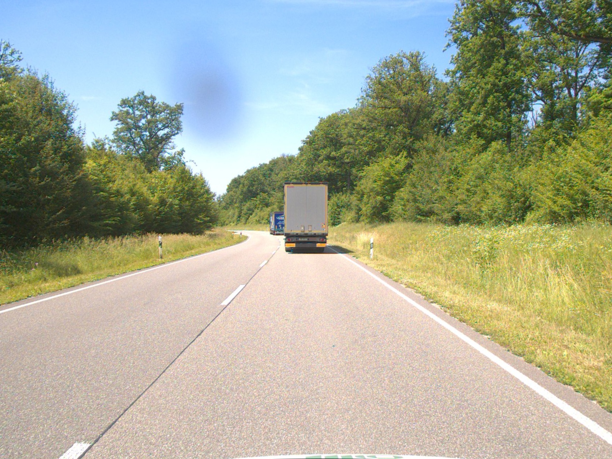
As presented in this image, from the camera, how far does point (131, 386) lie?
5.94 meters

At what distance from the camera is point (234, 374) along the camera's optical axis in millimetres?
6388

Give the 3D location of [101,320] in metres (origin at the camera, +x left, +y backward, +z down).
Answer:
(3.28, -10.04, 1.40)

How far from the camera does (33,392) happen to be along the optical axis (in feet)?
19.0

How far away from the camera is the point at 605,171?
19.8 metres

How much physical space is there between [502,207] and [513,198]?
1.29 meters

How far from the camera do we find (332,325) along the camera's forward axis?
32.0 feet

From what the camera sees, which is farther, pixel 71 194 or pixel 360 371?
pixel 71 194

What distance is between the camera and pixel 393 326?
982 centimetres

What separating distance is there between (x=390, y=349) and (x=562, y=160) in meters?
18.5

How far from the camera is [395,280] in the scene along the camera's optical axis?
59.4 ft

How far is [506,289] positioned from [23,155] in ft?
73.8

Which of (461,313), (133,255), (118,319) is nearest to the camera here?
(118,319)

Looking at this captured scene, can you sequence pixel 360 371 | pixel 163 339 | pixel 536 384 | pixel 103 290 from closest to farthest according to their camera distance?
1. pixel 536 384
2. pixel 360 371
3. pixel 163 339
4. pixel 103 290

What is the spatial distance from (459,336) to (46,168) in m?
23.7

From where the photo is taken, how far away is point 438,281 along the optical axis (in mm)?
17738

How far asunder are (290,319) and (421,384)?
14.7 ft

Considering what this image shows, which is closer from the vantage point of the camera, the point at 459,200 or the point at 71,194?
the point at 71,194

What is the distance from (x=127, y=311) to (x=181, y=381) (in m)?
5.22

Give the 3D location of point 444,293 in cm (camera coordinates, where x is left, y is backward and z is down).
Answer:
(-316, -1405, 140)

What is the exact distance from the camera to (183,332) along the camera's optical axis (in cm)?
893

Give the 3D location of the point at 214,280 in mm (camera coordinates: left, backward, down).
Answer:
(2556, -17311, 1370)
